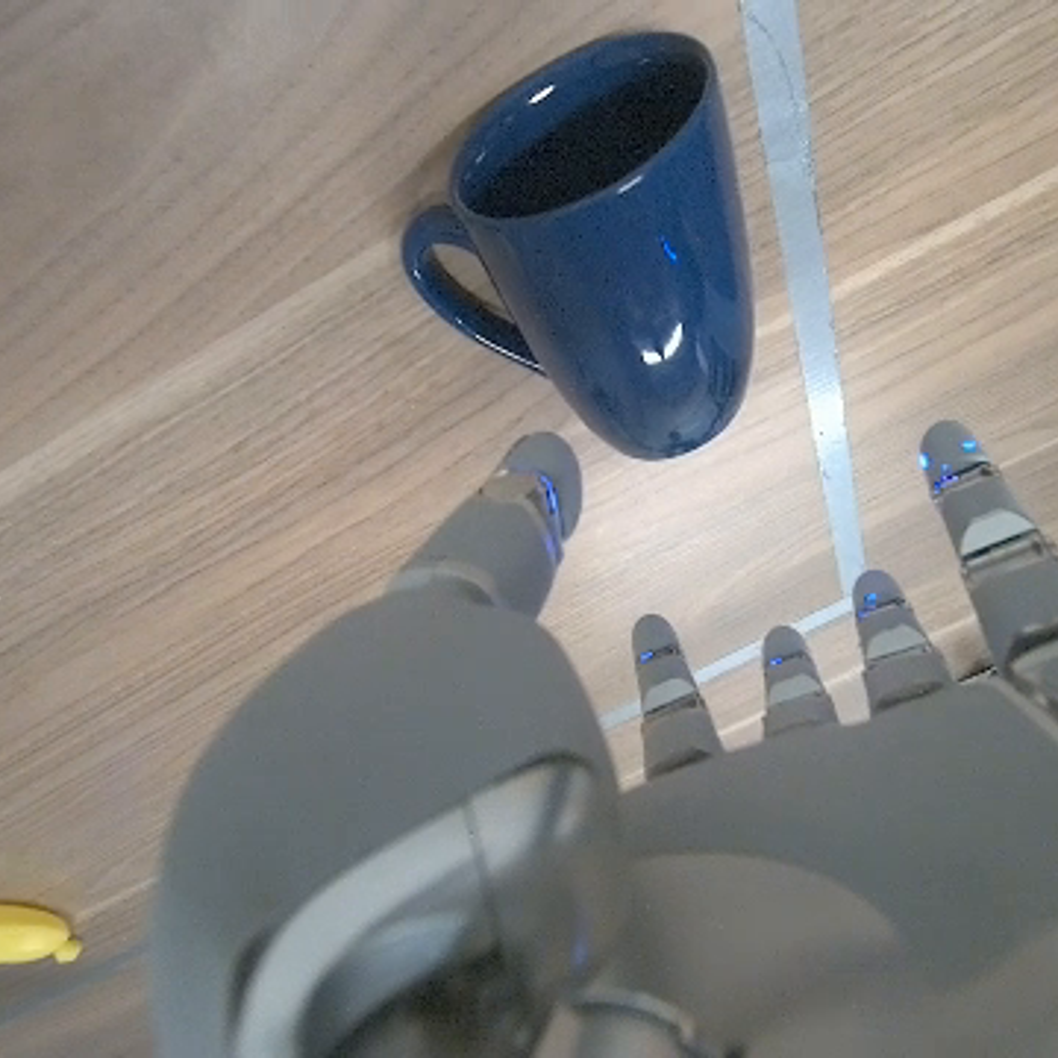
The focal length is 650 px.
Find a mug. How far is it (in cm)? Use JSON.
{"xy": [618, 242], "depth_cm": 17.9}
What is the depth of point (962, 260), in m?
0.31
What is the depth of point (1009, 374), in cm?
37.0
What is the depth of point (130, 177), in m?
0.21
